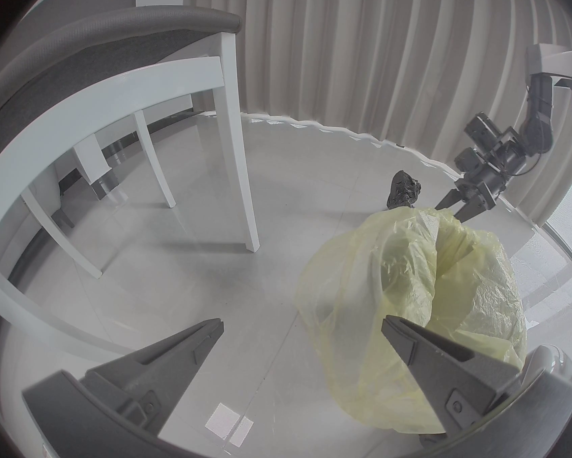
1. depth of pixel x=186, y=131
120.7 cm
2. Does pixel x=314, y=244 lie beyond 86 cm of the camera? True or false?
false
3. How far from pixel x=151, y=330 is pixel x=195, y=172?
64.7 cm
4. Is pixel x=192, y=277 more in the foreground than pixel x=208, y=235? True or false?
true
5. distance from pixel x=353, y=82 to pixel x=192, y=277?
136.8 cm
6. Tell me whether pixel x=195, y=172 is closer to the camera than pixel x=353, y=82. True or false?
true
